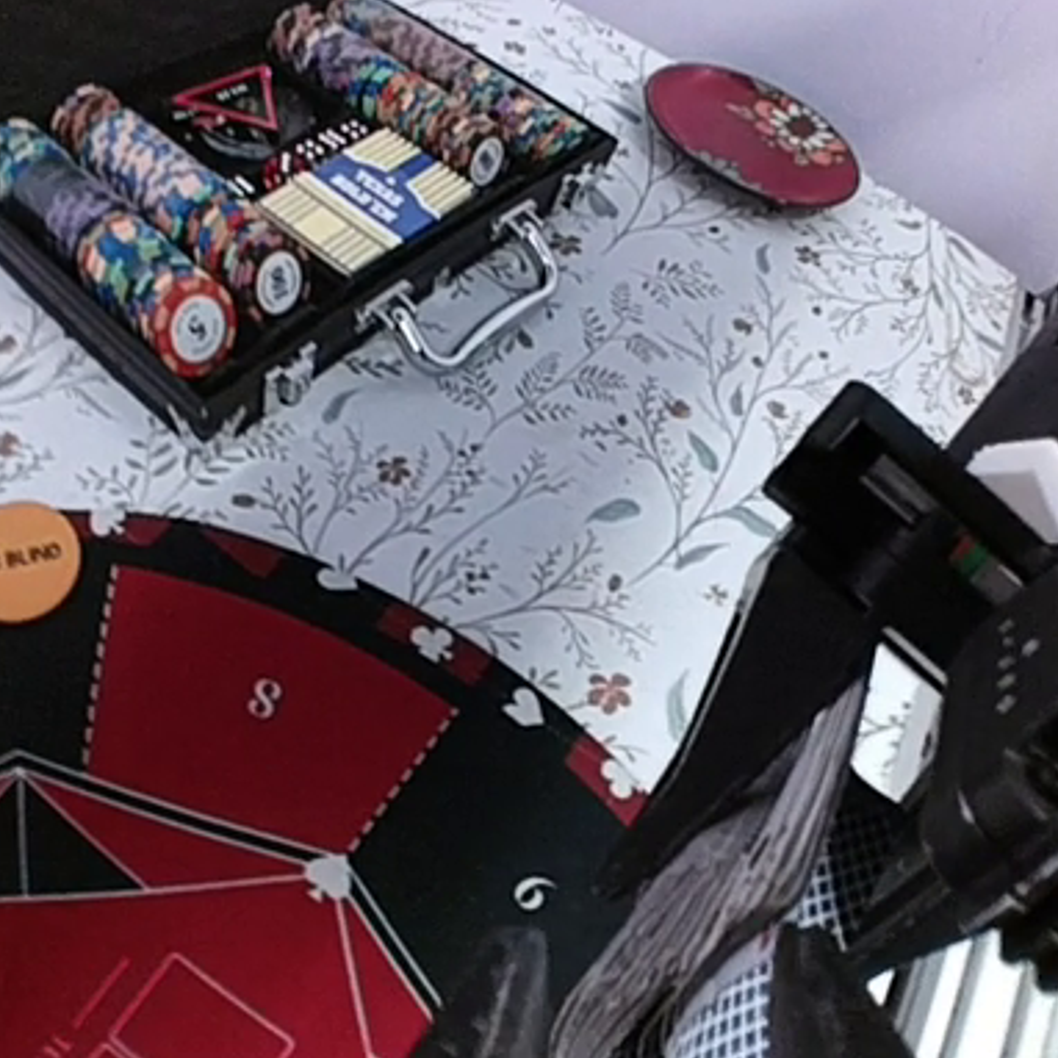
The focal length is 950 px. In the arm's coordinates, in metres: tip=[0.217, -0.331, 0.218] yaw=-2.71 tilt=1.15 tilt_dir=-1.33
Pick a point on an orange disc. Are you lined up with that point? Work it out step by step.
Orange disc: pixel (15, 566)
Spot straight below the gripper: (572, 996)
Gap right in the picture ≈ -0.162 m
Gap up in the picture ≈ 0.134 m
Picture right, in the arm's axes = (cos(yaw), sin(yaw)) = (cos(-2.71), sin(-2.71)) = (-0.908, -0.418)
Picture up, in the arm's axes = (-sin(yaw), cos(yaw)) = (0.418, -0.908)
Move = gap right × picture right + gap up × picture up = -0.162 × (-0.908, -0.418) + 0.134 × (0.418, -0.908) = (0.203, -0.054) m
New position = tip + move = (0.217, -0.331) + (0.203, -0.054) = (0.420, -0.385) m
Length of the move = √(0.203² + (-0.054)²) = 0.210 m
Lined up (within 0.02 m)? 0.210 ≥ 0.02, so no
